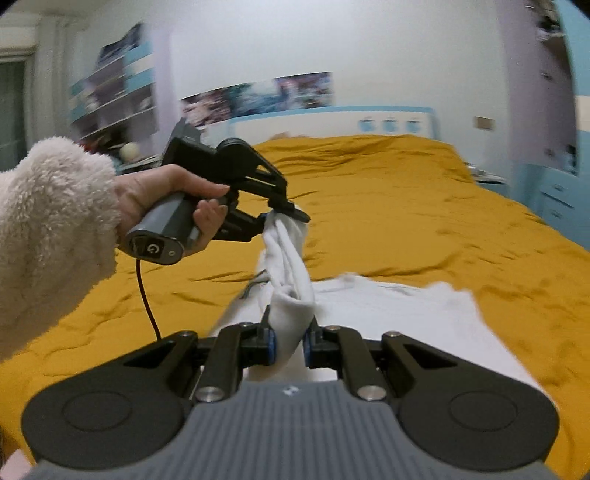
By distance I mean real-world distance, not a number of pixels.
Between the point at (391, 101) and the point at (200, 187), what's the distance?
198 cm.
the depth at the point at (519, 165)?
158 cm.
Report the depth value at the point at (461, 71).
149 cm.
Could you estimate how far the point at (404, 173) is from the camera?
138 cm.
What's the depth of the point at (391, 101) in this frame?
175 cm.
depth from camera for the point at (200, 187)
25 cm.
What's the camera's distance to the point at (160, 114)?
194 cm.
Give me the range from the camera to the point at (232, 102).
201 cm.
